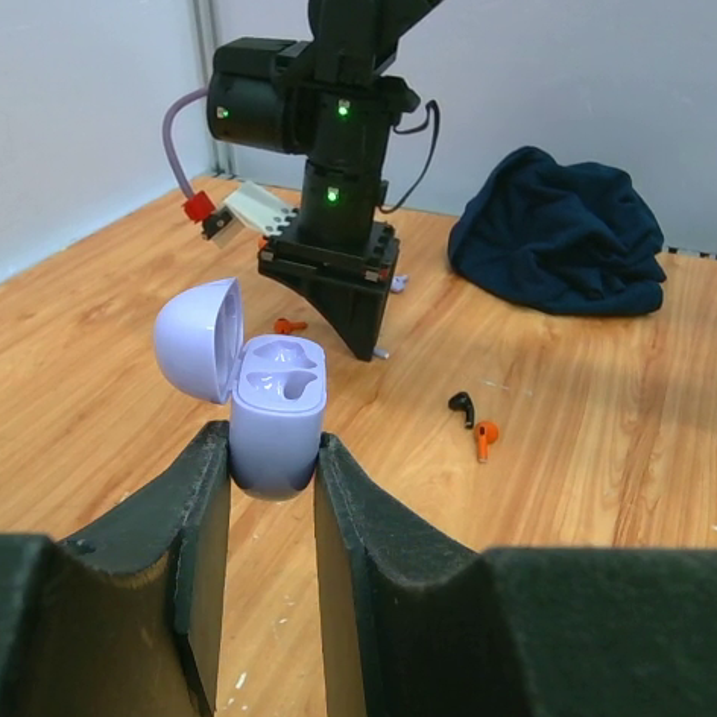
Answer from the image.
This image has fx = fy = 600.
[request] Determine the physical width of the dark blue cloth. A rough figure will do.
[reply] About 7 inches, judging by the image.
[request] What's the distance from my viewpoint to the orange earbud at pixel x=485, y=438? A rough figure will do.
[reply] Approximately 16 inches.
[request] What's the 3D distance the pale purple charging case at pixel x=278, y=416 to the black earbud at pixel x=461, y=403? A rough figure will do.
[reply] Approximately 14 inches.
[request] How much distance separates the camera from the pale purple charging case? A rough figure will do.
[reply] 5 inches, roughly.
